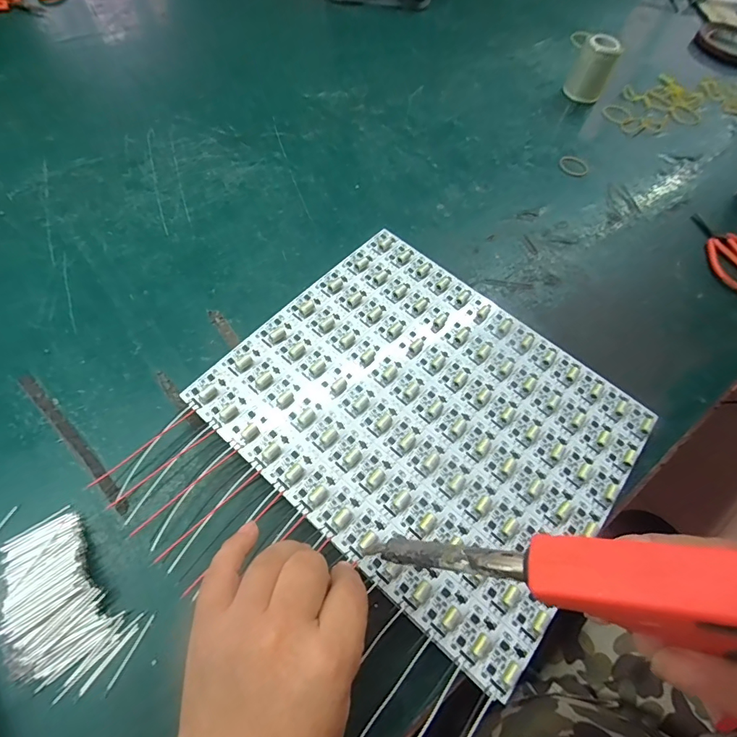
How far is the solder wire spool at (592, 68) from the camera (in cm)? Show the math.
Edges: (609, 34), (574, 102)
True size: about 10.1 cm
Size in the image = sqrt((609 - 574)^2 + (102 - 34)^2) = 76 px
Focal length: about 430 px
Depth = focal length * true size / size in the image = 430 * 10.1 / 76 = 57.1 cm
